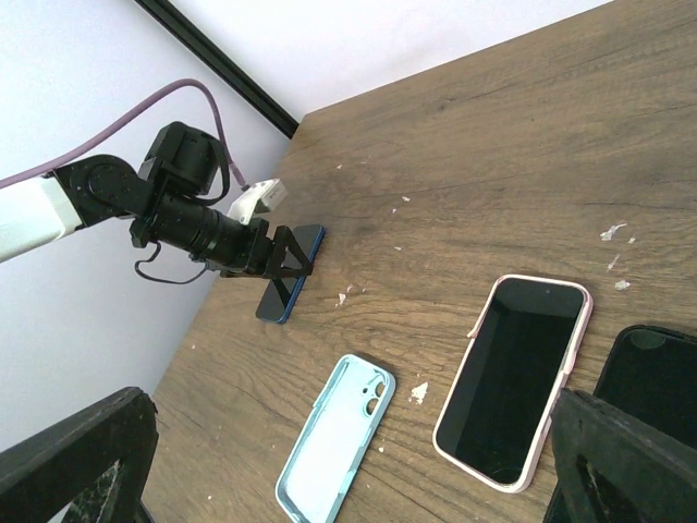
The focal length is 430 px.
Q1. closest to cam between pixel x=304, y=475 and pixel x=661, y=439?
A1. pixel x=661, y=439

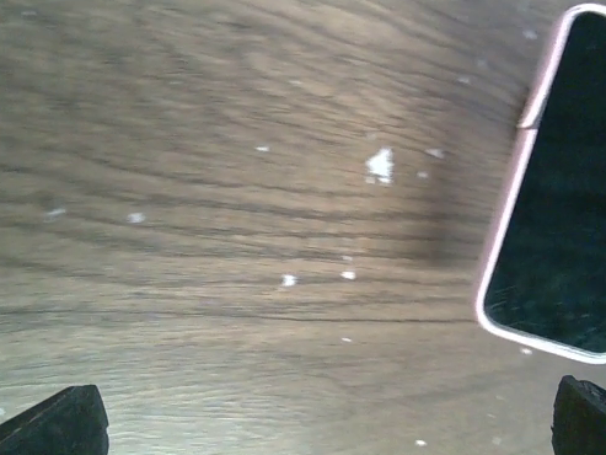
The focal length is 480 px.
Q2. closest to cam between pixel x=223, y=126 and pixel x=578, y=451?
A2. pixel x=578, y=451

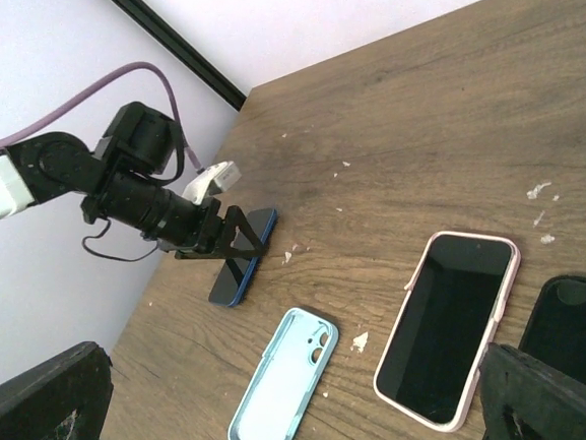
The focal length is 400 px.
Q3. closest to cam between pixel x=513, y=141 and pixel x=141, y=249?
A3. pixel x=513, y=141

